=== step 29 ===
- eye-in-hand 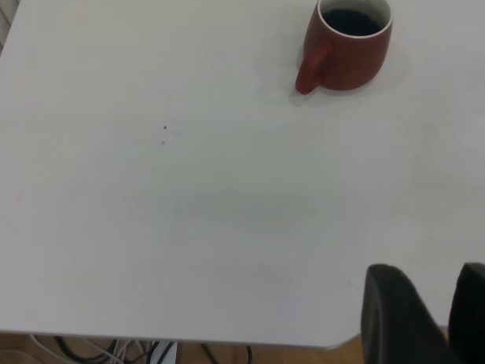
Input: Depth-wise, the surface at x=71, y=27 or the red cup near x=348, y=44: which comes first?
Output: the red cup near x=348, y=44
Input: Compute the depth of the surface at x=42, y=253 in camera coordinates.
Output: about 0.476 m
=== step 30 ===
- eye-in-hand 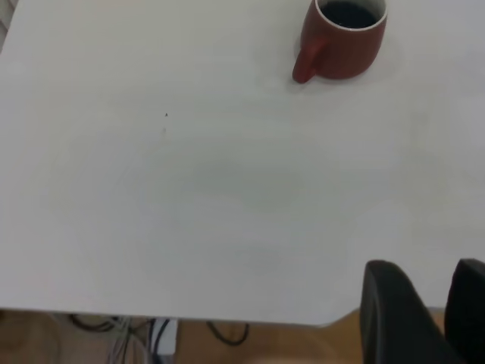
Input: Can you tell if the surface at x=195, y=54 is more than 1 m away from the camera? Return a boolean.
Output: false
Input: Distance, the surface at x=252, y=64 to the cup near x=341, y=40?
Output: about 0.119 m
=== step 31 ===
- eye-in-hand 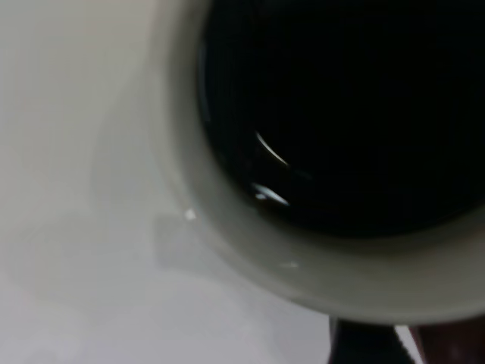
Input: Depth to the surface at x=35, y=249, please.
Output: about 0.194 m
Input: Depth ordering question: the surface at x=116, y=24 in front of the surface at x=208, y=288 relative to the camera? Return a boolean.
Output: true
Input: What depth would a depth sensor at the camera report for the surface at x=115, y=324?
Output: about 0.201 m
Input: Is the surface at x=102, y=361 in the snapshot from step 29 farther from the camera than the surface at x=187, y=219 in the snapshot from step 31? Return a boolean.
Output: true
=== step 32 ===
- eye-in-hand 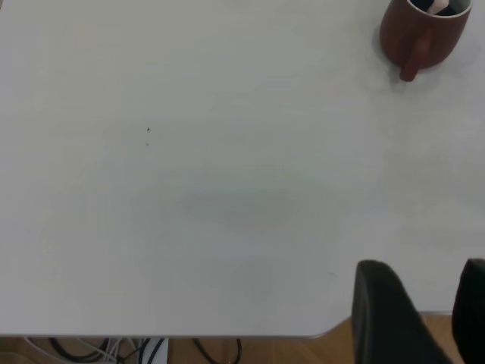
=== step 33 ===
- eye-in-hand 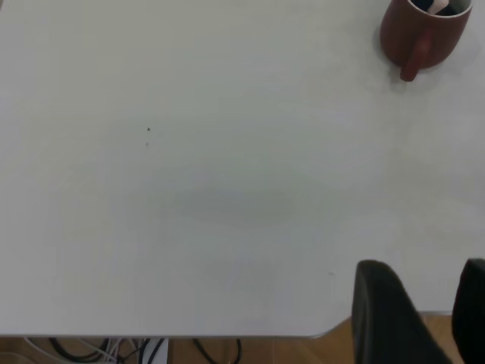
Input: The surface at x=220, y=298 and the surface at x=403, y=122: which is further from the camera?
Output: the surface at x=403, y=122
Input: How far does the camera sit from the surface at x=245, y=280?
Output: about 0.461 m
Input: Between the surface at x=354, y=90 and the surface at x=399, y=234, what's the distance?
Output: about 0.186 m
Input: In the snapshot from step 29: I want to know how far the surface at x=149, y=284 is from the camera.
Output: about 0.462 m
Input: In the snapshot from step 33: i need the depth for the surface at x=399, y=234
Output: about 0.485 m
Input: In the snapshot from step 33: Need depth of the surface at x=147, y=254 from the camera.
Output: about 0.470 m
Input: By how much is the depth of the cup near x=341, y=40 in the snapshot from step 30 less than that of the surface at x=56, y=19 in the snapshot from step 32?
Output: 0.105 m
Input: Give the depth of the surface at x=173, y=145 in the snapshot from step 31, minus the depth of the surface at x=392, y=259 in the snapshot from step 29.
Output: -0.294 m
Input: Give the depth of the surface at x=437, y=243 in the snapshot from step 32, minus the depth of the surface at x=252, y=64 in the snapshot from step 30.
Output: -0.087 m
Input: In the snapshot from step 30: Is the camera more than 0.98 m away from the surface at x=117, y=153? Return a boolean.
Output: false
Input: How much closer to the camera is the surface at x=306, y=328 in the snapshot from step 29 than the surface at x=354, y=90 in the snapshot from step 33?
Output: 0.120 m
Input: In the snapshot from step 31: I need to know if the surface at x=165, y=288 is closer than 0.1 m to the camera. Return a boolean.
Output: false
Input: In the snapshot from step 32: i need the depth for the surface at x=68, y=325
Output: about 0.440 m
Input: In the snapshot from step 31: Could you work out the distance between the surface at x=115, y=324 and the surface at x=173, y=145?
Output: about 0.084 m
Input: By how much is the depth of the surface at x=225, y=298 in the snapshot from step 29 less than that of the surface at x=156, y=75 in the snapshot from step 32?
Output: 0.109 m
